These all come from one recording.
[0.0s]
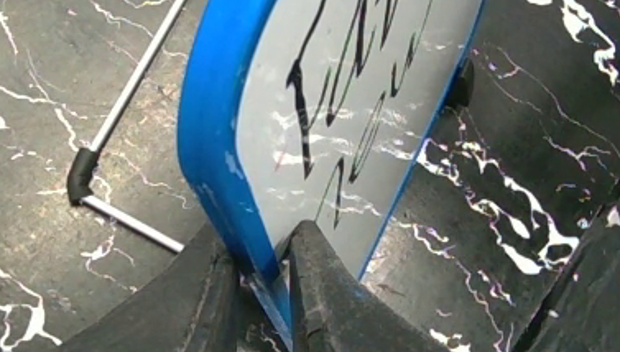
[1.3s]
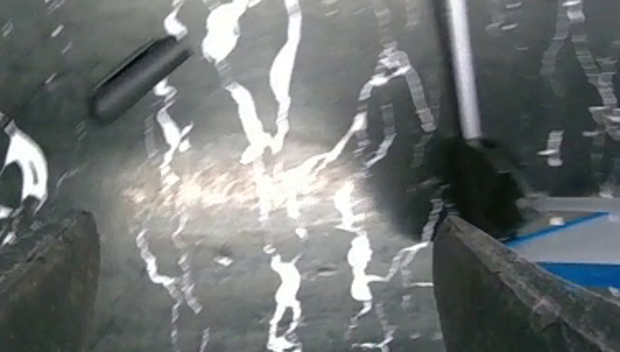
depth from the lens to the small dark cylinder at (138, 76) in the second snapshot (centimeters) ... 25.8
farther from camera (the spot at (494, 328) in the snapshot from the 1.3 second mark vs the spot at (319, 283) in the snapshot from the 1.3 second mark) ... spot at (319, 283) in the snapshot from the 1.3 second mark
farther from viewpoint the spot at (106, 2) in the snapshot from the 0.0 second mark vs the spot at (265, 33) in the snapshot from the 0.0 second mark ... spot at (106, 2) in the snapshot from the 0.0 second mark
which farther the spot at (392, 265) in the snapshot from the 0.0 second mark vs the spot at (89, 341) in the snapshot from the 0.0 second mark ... spot at (392, 265) in the snapshot from the 0.0 second mark
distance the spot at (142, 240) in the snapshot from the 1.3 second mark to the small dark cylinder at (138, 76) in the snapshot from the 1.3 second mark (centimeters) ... 6.6
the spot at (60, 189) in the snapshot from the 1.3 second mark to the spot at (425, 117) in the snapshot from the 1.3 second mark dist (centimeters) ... 15.1
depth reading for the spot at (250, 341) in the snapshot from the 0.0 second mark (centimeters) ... 35.9
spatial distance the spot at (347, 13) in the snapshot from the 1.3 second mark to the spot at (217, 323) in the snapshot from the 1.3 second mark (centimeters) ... 13.7
